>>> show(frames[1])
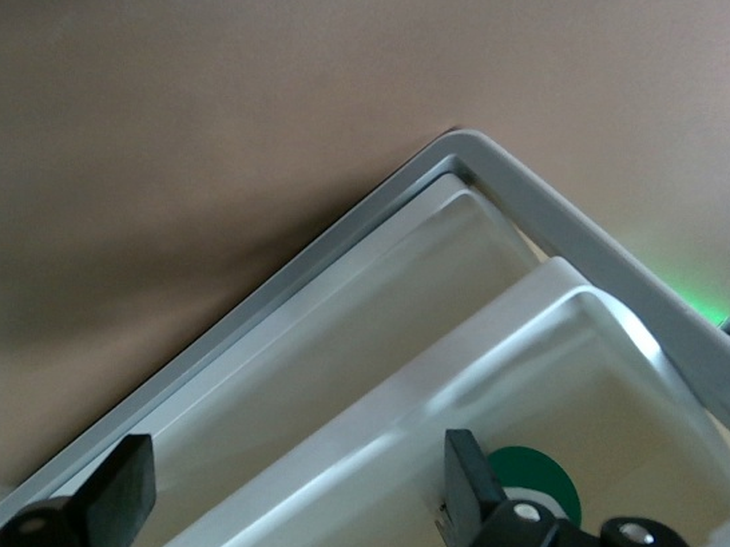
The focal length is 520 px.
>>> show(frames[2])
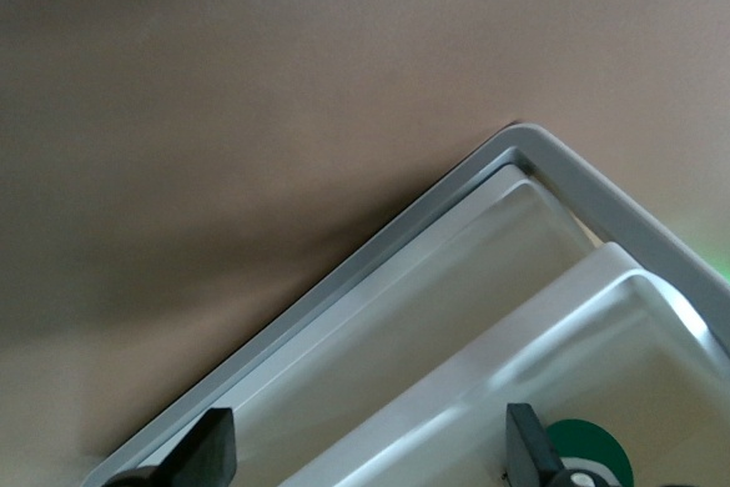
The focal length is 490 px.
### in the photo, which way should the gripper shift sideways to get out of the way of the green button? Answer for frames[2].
left

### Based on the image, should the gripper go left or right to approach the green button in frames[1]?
right

